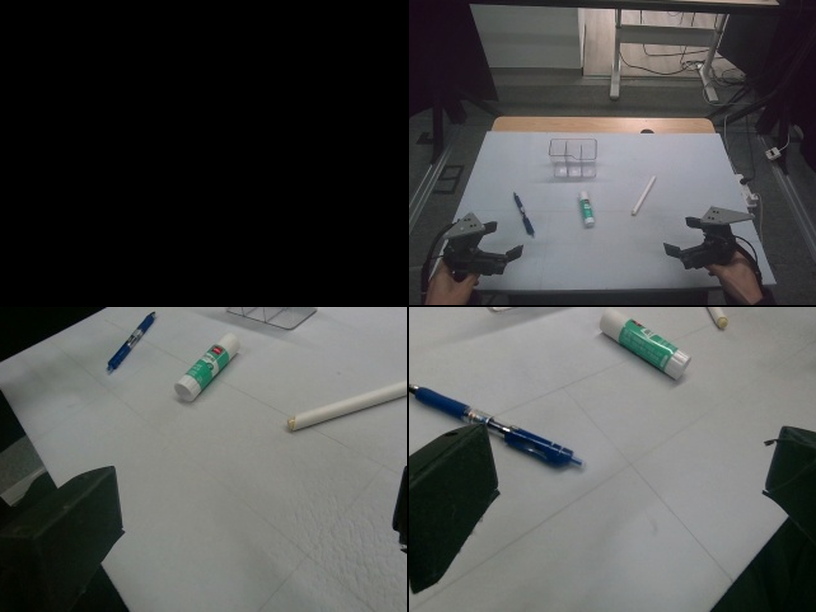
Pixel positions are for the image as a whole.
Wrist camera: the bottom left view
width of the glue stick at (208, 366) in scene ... 0.024 metres
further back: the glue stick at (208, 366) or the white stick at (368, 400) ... The glue stick
